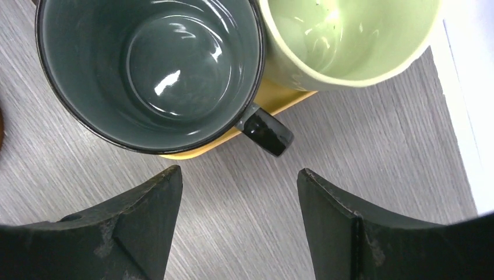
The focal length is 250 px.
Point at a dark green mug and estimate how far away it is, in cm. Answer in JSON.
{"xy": [153, 63], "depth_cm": 17.4}
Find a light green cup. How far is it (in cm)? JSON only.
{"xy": [345, 43], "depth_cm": 18.7}
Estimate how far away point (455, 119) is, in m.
0.226
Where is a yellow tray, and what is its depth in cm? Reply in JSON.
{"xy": [277, 97], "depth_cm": 19.7}
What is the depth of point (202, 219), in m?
0.213
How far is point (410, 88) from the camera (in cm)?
21.5
